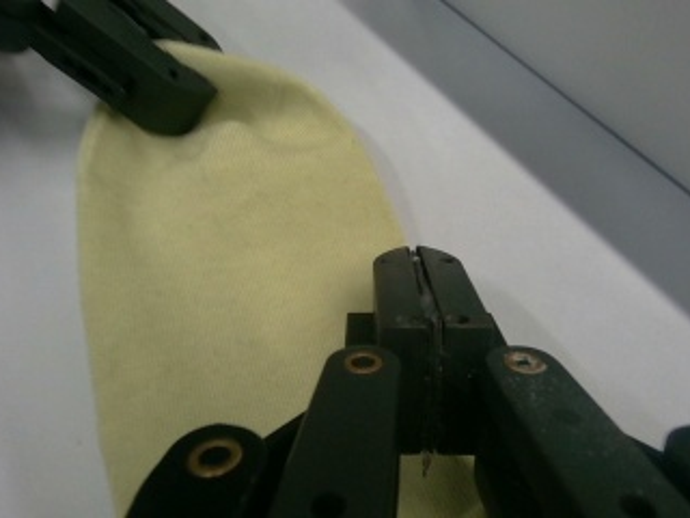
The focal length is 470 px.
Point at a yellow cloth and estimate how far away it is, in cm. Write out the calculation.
Pixel: (238, 225)
Edge pixels: (82, 288), (403, 244)
Apparent size = √((403 - 82)² + (288 - 244)²) = 324 px
Real size ≈ 7.5 cm
Depth = focal length · real size / apparent size = 470 · 7.5 / 324 = 10.9 cm
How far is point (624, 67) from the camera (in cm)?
12.2
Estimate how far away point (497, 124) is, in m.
0.15
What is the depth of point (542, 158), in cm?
13.9
